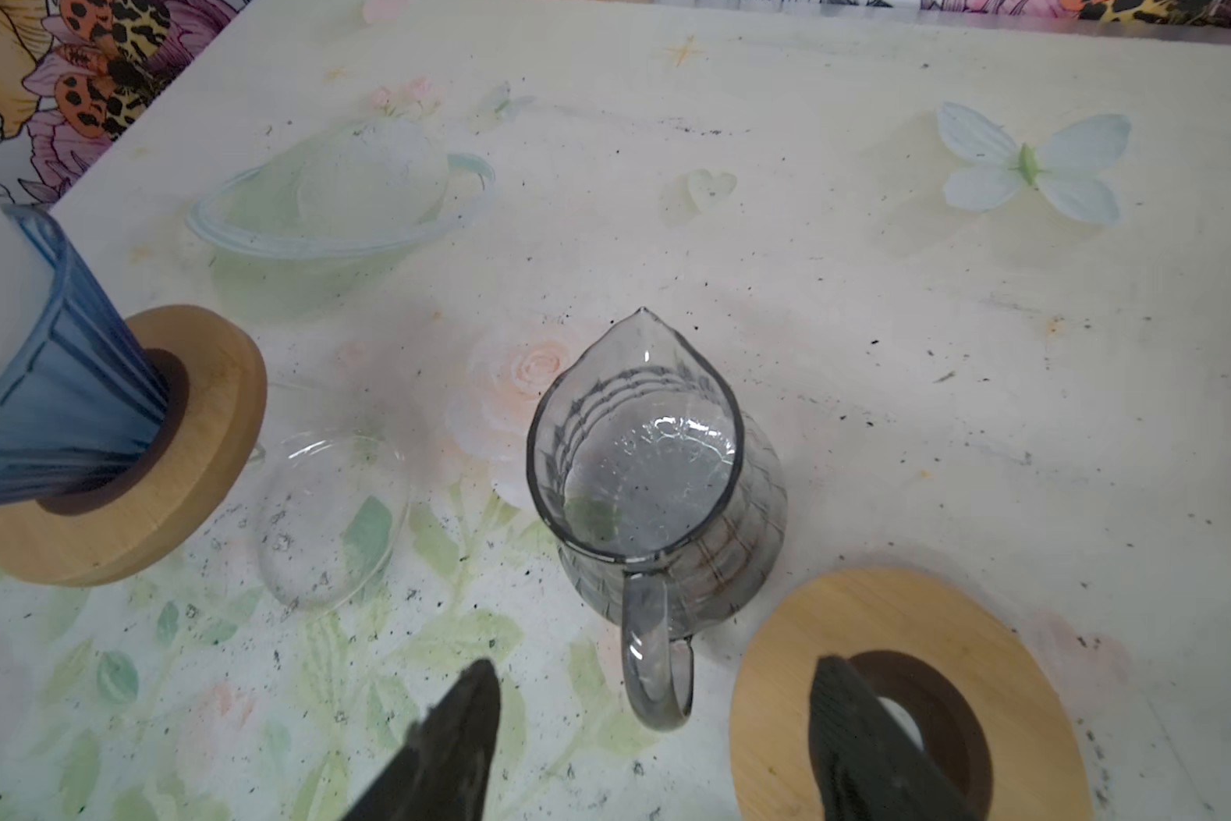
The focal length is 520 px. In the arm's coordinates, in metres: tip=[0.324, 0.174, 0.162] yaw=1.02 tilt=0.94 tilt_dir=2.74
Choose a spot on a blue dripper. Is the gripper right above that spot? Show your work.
Blue dripper: at (45, 392)
Spot straight below the gripper: (721, 672)
Gap right in the image ≈ -0.161 m
Gap up in the image ≈ 0.065 m
Image right, in the arm's axes = (cos(yaw), sin(yaw)) = (cos(1.02), sin(1.02)) = (0.523, 0.852)
Image up, in the arm's axes = (-sin(yaw), cos(yaw)) = (-0.852, 0.523)
Move = gap right · image right + gap up · image up = -0.161 · (0.523, 0.852) + 0.065 · (-0.852, 0.523) = (-0.140, -0.103) m
Target = tip + move = (0.324, 0.174) + (-0.140, -0.103) = (0.184, 0.071) m
Distance to move = √((-0.140)² + (-0.103)²) = 0.174 m
Lined up (within 0.02 m)? 0.174 ≥ 0.02, so no
